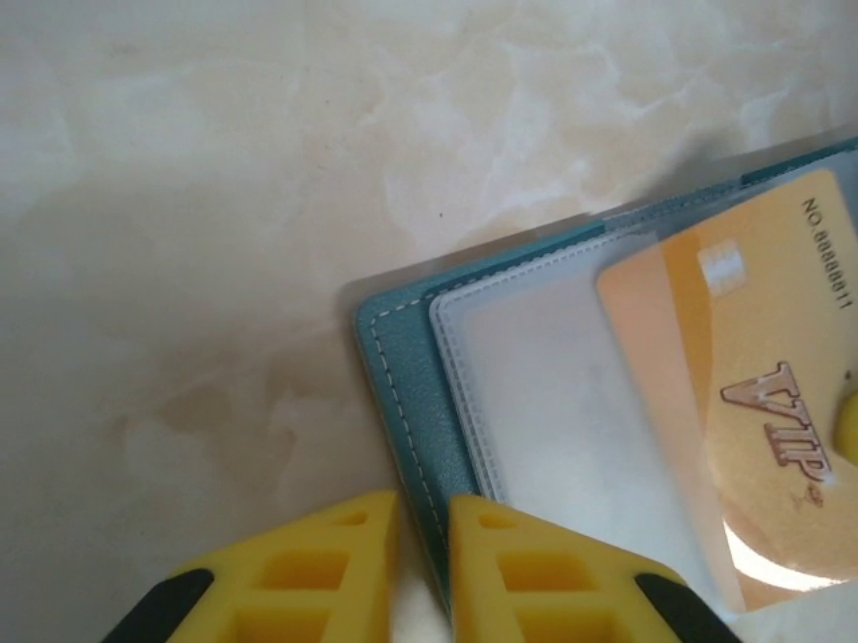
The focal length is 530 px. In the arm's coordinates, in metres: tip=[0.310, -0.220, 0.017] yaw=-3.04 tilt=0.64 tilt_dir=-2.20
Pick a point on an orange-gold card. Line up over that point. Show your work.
Orange-gold card: pixel (733, 314)
Where the gripper would land: (421, 516)
Offset right in the picture ≈ 0.064 m
Offset up in the picture ≈ 0.037 m
Picture right, in the arm's axes = (cos(yaw), sin(yaw)) = (cos(-3.04), sin(-3.04)) = (-0.995, -0.101)
Picture up, in the arm's axes = (-sin(yaw), cos(yaw)) = (0.101, -0.995)
Move = offset right · picture right + offset up · picture up = 0.064 · (-0.995, -0.101) + 0.037 · (0.101, -0.995) = (-0.060, -0.043) m
New position = tip + move = (0.310, -0.220) + (-0.060, -0.043) = (0.250, -0.263) m
Distance to move = √((-0.060)² + (-0.043)²) = 0.074 m
Already lined up (within 0.02 m)? 0.074 ≥ 0.02, so no
